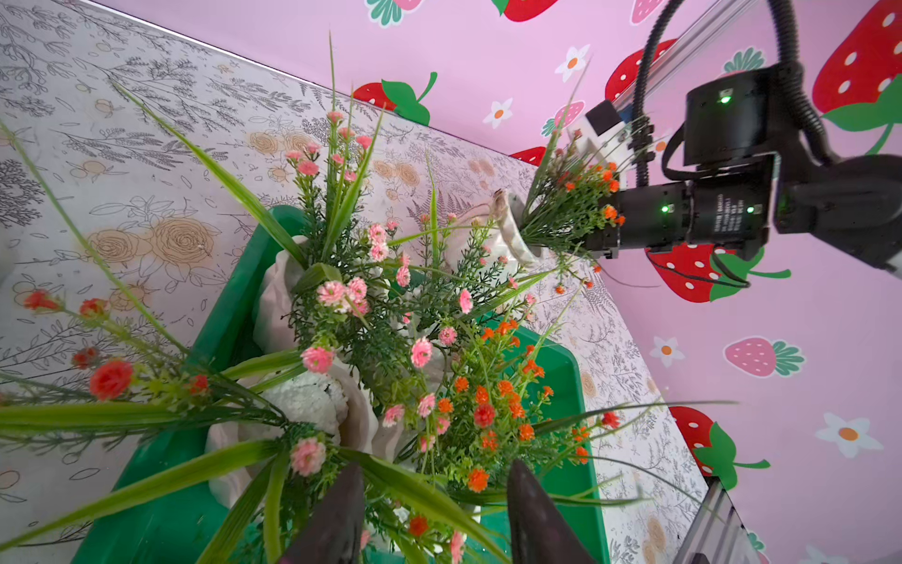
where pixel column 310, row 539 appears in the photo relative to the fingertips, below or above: below
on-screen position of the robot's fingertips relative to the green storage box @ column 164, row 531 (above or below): above
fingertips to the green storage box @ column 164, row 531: 6 in left, 4 in down, 2 in forward
